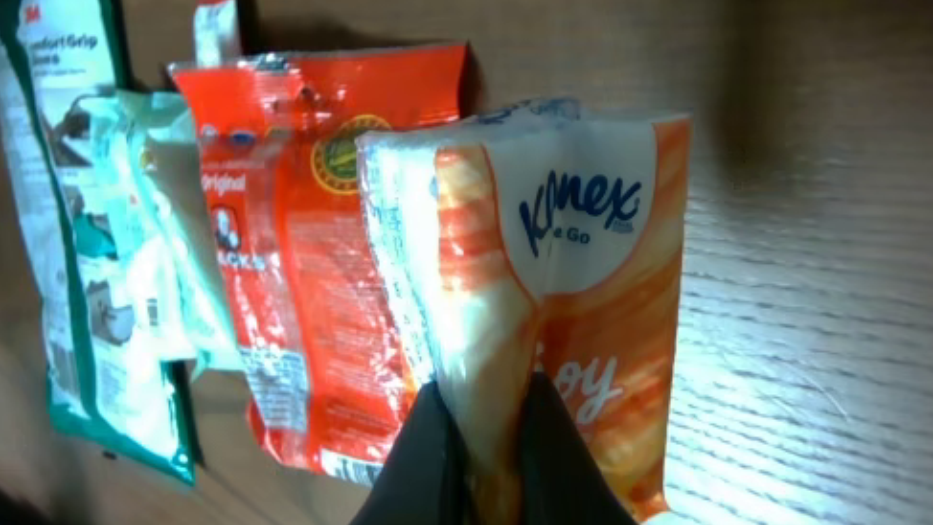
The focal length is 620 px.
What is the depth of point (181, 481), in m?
0.352
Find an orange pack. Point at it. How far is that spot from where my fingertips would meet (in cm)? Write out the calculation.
Where the fingertips would meet: pixel (471, 432), depth ≈ 9.5 cm
Orange pack: pixel (284, 108), depth ≈ 21.6 cm
Ahead = object depth - fingertip depth = 21.6 - 9.5 = 12.1 cm
Right of the fingertips ≈ -6.5 cm
Down from the fingertips ≈ -6.8 cm
Straight-line distance = √(ahead² + right² + down²) = √(12.1² + (-6.5)² + (-6.8)²) = 15.3 cm
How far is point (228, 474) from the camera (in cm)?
32.4
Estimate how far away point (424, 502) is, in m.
0.061
